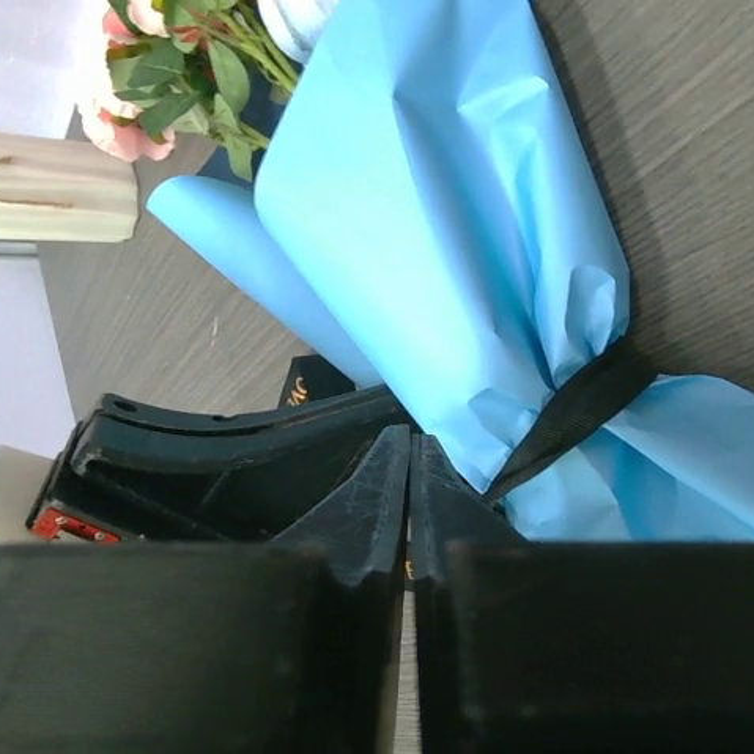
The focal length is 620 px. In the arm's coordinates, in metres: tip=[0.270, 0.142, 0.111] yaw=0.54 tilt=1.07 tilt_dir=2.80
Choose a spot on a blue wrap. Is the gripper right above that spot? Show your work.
Blue wrap: at (439, 232)
Spot straight below the gripper: (523, 427)
Gap right in the image ~ -0.019 m
Gap up in the image ~ 0.054 m
Image right, in the arm's axes = (cos(yaw), sin(yaw)) = (cos(0.54), sin(0.54)) = (0.858, 0.514)
Image up, in the arm's axes = (-sin(yaw), cos(yaw)) = (-0.514, 0.858)
Move = gap right * image right + gap up * image up = -0.019 * (0.858, 0.514) + 0.054 * (-0.514, 0.858) = (-0.044, 0.037) m
Target = tip + move = (0.270, 0.142) + (-0.044, 0.037) = (0.226, 0.179) m
Distance to move = sqrt((-0.044)**2 + 0.037**2) = 0.057 m
Lined up (within 0.02 m)? 0.057 >= 0.02, so no
